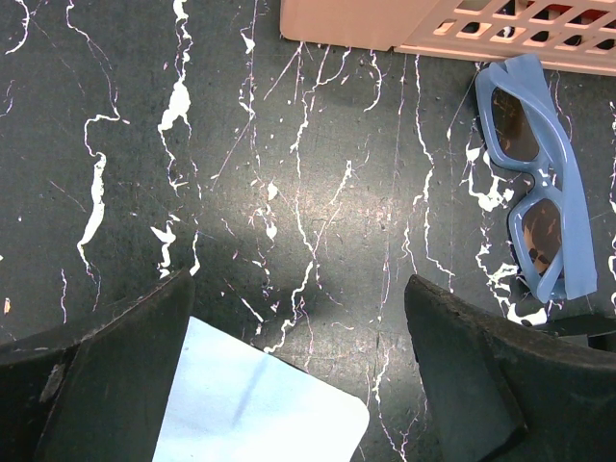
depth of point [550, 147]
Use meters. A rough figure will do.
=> Estimated at 0.21 m.
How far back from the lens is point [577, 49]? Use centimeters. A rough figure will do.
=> About 22 cm.
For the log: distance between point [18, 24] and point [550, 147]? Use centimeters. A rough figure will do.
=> It's about 29 cm.
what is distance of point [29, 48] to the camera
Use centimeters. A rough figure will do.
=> Its depth is about 19 cm.
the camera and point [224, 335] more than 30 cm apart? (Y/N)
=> N
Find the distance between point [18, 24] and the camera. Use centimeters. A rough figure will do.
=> It's 19 cm away.
